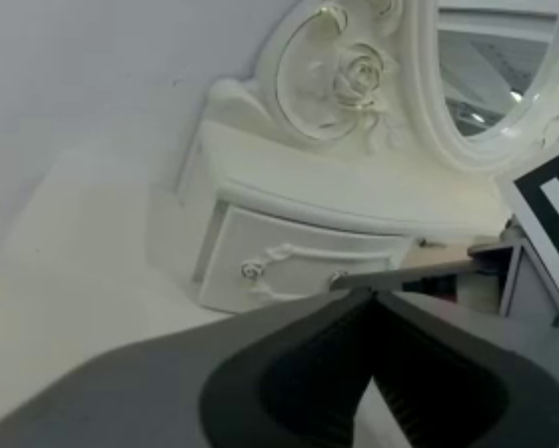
> Let me know the depth of the point at <382, 11>. Measure in m.
0.244
> Along the viewing direction, how far away is the drawer at <300, 251> (m)?
0.218
> Estimate the distance from the camera to the point at <262, 45>. Measure in m.
0.271
> I'd like the distance from the camera to the point at <112, 251>. Measure in m.
0.235
> Is the point at <142, 163> nearer than 0.1 metres to the camera or not? Return a boolean.
False
> what's the real distance the point at <112, 251> to the drawer at <300, 251>
Measure in m.
0.143
> Measure the point at <258, 15> to the point at <262, 45>, straight line. Measure in m.
0.030
> what depth is the point at <444, 279> at
Measure in m.
0.136
